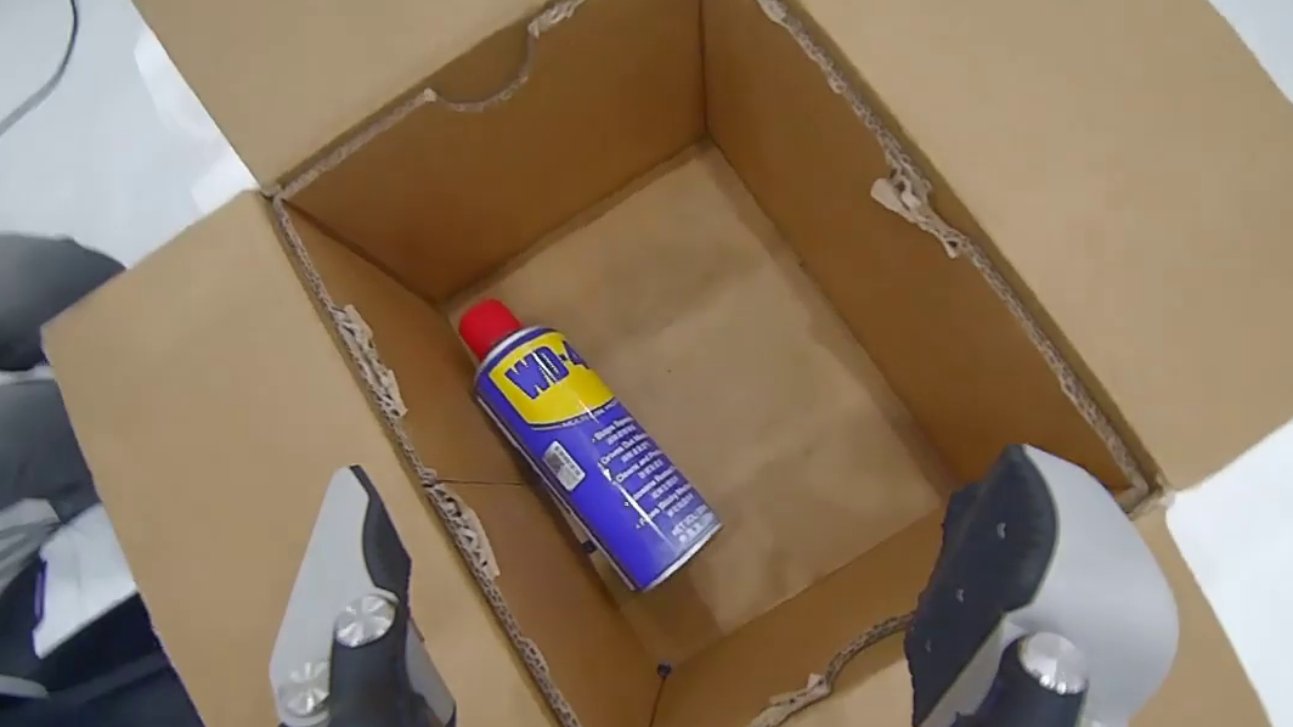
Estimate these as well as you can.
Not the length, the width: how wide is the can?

About 6.0 centimeters.

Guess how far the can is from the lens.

About 31.0 centimeters.

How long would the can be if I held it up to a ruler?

About 19.5 centimeters.

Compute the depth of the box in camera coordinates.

About 23.2 centimeters.

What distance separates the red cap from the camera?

About 34.2 centimeters.

